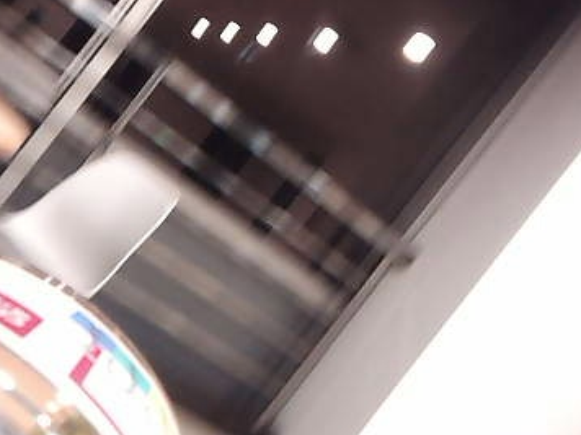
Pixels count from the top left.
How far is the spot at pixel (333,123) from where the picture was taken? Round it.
Approximately 314 cm.

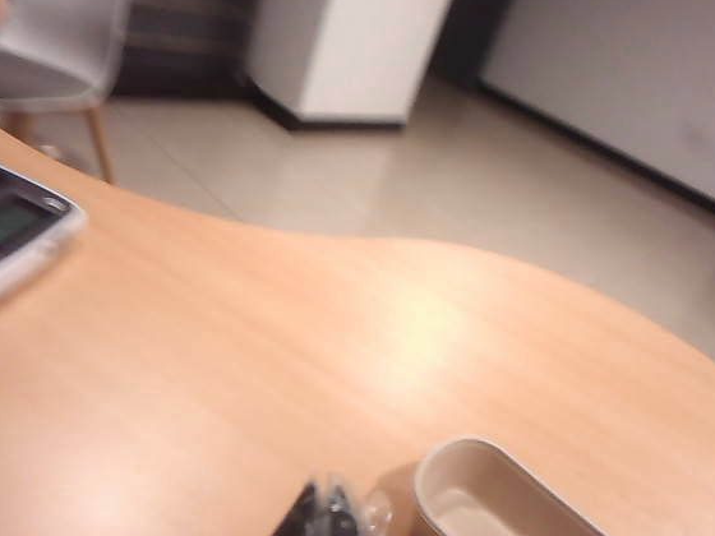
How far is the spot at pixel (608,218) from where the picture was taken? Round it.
Approximately 377 cm.

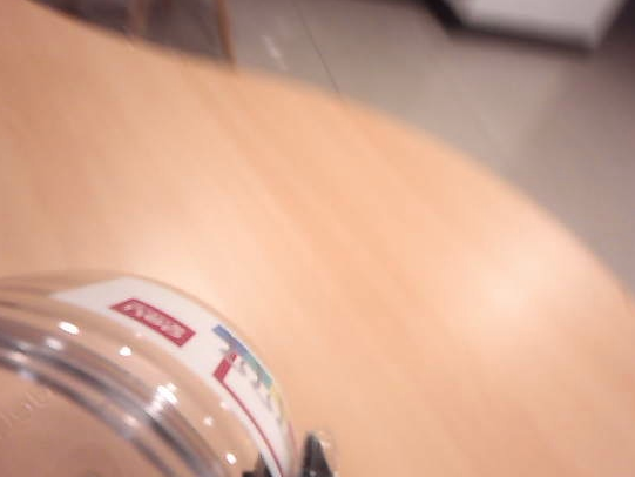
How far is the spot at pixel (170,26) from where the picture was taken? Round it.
Approximately 222 cm.

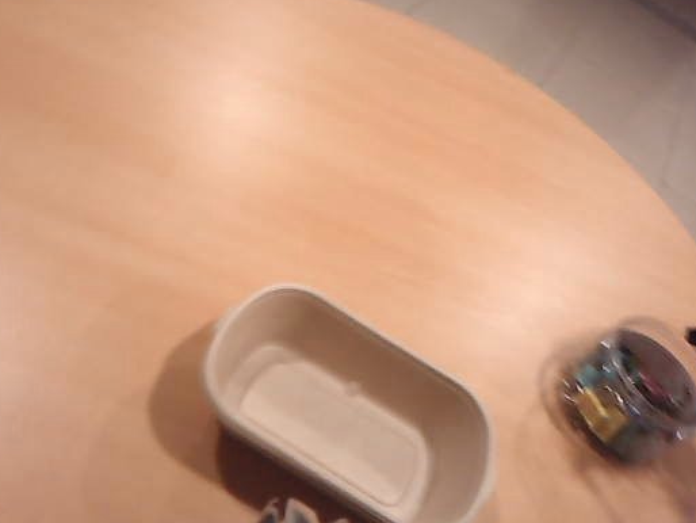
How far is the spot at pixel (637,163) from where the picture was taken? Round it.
Approximately 241 cm.

